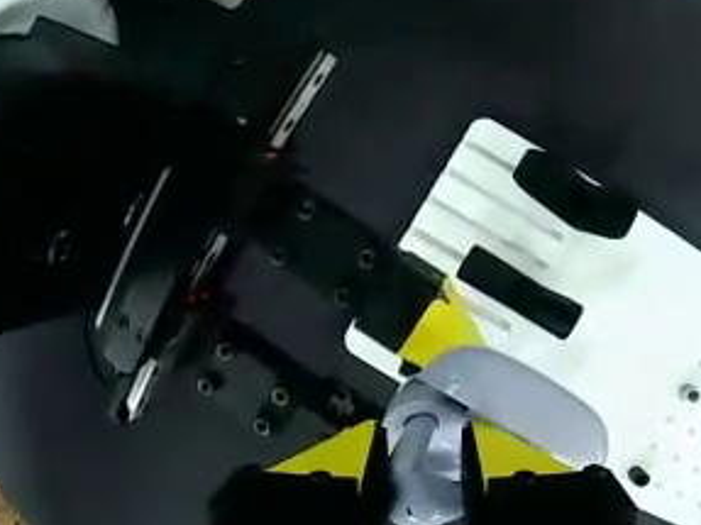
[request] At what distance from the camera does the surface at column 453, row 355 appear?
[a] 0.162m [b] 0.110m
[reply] [b]
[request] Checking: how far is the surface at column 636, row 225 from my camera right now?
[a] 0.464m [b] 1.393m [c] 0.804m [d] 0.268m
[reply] [d]
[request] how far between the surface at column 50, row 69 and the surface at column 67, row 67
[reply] 0.005m
